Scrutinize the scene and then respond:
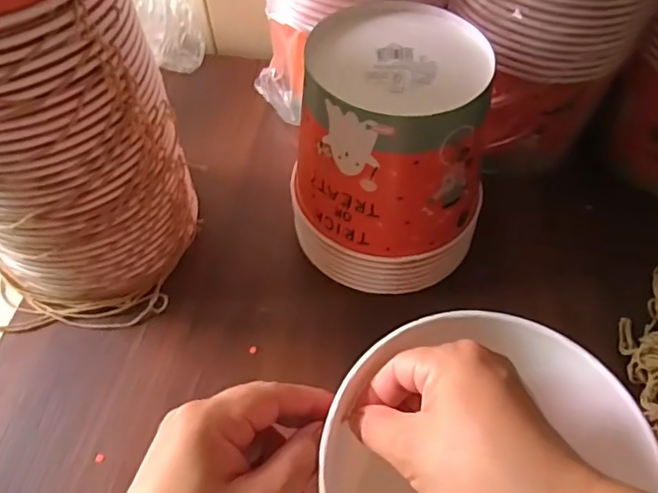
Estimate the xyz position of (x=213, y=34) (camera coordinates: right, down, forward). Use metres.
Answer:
(-0.142, -0.266, 0.691)

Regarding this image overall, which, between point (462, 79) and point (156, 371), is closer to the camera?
point (462, 79)

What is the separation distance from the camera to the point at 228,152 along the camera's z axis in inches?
22.63

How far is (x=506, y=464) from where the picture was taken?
206 millimetres

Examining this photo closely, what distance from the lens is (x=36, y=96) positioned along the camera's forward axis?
1.064ft

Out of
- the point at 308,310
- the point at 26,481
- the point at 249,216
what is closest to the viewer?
the point at 26,481

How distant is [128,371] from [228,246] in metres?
0.132

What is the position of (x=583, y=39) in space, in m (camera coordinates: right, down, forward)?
(0.187, -0.152, 0.383)

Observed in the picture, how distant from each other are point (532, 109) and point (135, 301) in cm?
37.5

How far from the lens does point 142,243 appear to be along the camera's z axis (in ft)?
1.474

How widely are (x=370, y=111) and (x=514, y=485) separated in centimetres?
22.5

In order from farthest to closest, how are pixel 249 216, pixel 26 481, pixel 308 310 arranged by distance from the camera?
1. pixel 249 216
2. pixel 308 310
3. pixel 26 481

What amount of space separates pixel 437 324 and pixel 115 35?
263mm

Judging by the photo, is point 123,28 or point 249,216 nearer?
point 123,28

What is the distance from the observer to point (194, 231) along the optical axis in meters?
0.510

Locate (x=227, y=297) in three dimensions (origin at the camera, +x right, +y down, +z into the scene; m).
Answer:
(-0.085, 0.042, 0.476)

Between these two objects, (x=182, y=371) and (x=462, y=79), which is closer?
(x=462, y=79)

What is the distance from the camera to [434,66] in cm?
37.8

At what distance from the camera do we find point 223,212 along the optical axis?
52.9 centimetres

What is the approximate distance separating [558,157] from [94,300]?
0.439 metres

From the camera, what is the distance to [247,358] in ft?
1.453

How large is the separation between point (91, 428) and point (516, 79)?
419mm

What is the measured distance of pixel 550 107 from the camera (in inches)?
18.28
